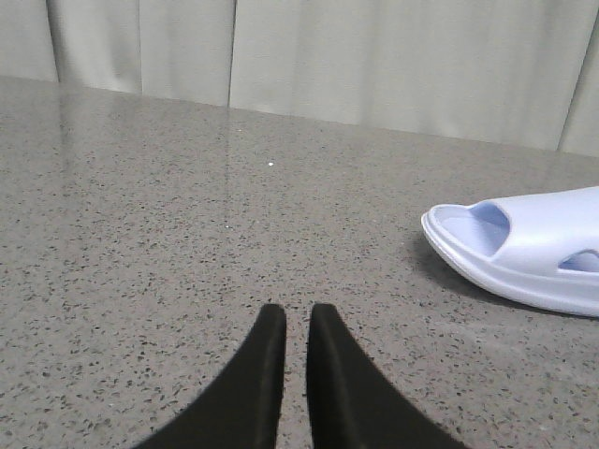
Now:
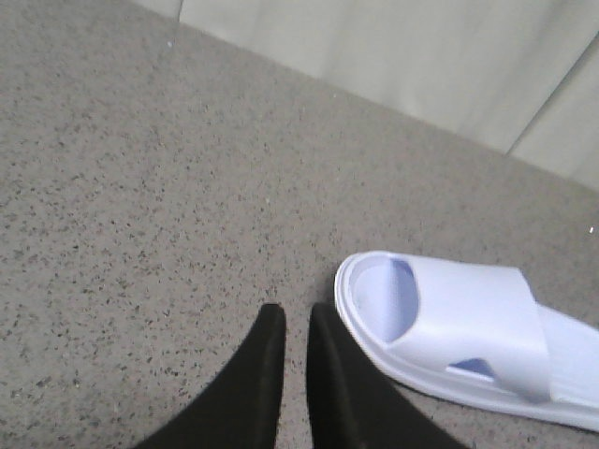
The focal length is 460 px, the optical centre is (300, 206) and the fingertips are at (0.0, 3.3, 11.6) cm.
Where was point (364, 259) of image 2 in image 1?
[444, 207]
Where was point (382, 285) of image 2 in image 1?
[469, 229]
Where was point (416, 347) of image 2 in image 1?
[520, 252]
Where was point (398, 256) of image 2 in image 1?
[476, 205]
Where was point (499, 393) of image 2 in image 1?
out of view
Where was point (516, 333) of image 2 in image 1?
out of view
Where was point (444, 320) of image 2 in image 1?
[539, 226]
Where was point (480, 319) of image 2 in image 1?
[577, 219]
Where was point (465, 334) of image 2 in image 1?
[566, 231]
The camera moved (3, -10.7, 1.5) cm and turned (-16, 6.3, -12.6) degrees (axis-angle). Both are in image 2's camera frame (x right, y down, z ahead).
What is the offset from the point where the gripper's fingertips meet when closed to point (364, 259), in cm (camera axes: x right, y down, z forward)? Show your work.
In image 1: (444, 207)
Lens distortion: small
Without the rotation = (444, 207) rotated by (16, -6.3, 12.6) degrees = (404, 105)
Shift in y = 105 - 259 = -154 px
Pixels from centre = 105 - 206 = -101 px
Depth = (focal length · move down - pixels from centre · move ahead) / shift = (460 · (-10.7) - (-101) · 1.5) / (-154) = (-4922 - (-151.5)) / (-154) = -4770.5 / (-154) = 31.0 cm
Right of the camera = (x - centre x) · depth / focal length = (364 - 300) · 31.0 / 460 = 4.3 cm
Down from the camera = (y - centre y) · depth / focal length = (259 - 206) · 31.0 / 460 = 3.6 cm
Offset = (right, down, depth) - fingertips = (4.3, 3.6, 31.0) - (0.0, 3.3, 11.6) = (4.3, 0.3, 19.4) cm
Between the fingers? no
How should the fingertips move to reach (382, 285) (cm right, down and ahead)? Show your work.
In image 1: (469, 229)
Lens distortion: small
Without the rotation = (469, 229) rotated by (16, -6.3, 12.6) degrees = (421, 132)
Shift in y = 132 - 285 = -153 px
Pixels from centre = 132 - 206 = -74 px
Depth = (focal length · move down - pixels from centre · move ahead) / shift = (460 · (-10.7) - (-74) · 1.5) / (-153) = (-4922 - (-111)) / (-153) = -4811 / (-153) = 31.4 cm
Right of the camera = (x - centre x) · depth / focal length = (382 - 300) · 31.4 / 460 = 5.6 cm
Down from the camera = (y - centre y) · depth / focal length = (285 - 206) · 31.4 / 460 = 5.4 cm
Offset = (right, down, depth) - fingertips = (5.6, 5.4, 31.4) - (0.0, 3.3, 11.6) = (5.6, 2.1, 19.8) cm
Between the fingers? no
